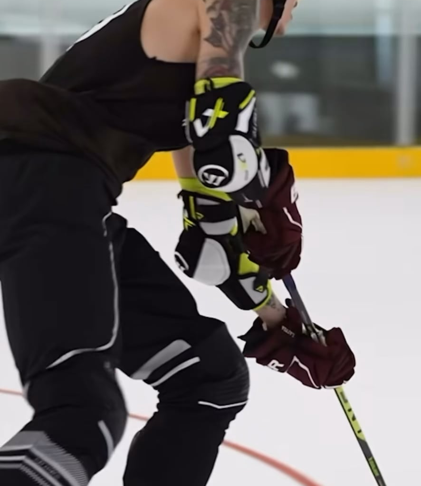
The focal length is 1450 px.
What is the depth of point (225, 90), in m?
3.000
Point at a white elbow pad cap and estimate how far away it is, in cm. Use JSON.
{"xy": [212, 264], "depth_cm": 352.7}
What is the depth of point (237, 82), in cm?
301.6
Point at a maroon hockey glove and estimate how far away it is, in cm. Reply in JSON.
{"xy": [278, 221], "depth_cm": 327.5}
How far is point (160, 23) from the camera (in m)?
3.085
